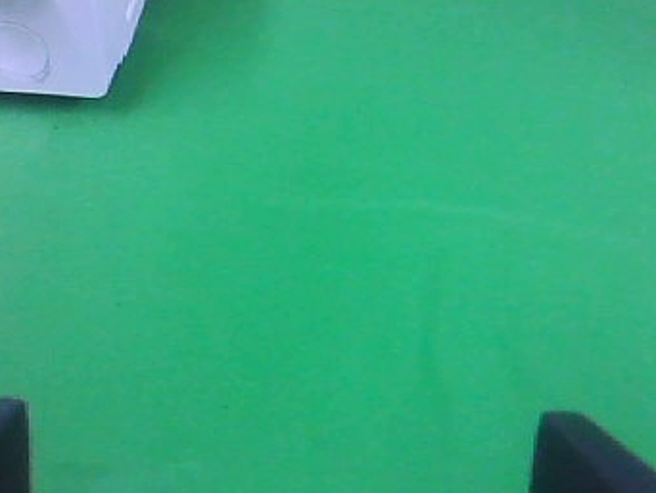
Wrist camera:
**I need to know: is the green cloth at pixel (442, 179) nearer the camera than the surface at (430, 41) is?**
Yes

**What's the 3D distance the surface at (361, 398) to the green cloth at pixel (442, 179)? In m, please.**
0.146 meters

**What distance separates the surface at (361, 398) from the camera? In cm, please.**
Roughly 42.3 centimeters from the viewpoint.

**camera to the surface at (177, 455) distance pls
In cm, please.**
About 39.9 centimeters from the camera.

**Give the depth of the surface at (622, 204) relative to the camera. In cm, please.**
About 51.1 centimeters.

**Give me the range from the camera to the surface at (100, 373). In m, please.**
The surface at (100, 373) sits about 0.423 meters away.

